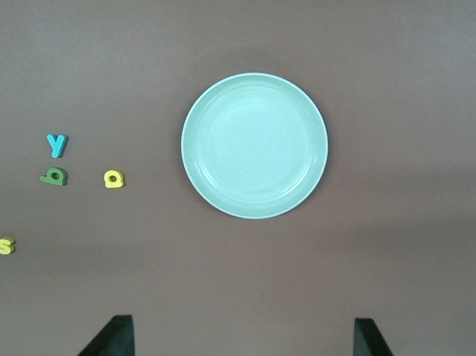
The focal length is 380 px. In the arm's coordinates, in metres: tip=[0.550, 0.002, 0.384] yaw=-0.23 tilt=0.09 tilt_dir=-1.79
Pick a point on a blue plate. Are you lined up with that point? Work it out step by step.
Blue plate: at (255, 135)
Going straight down, the gripper lands at: (261, 177)
Error right in the image: about -0.007 m
Error up in the image: about 0.060 m
Image right, in the arm's axes = (cos(yaw), sin(yaw)) = (cos(-0.23), sin(-0.23)) = (0.974, -0.228)
Image up, in the arm's axes = (-sin(yaw), cos(yaw)) = (0.228, 0.974)
Move = error right * image right + error up * image up = -0.007 * (0.974, -0.228) + 0.060 * (0.228, 0.974) = (0.007, 0.060) m
Goal = tip + move = (0.550, 0.002) + (0.007, 0.060) = (0.557, 0.062) m
Length of the move = sqrt(0.007^2 + 0.060^2) = 0.060 m
Lined up (within 0.02 m)? 0.060 >= 0.02, so no
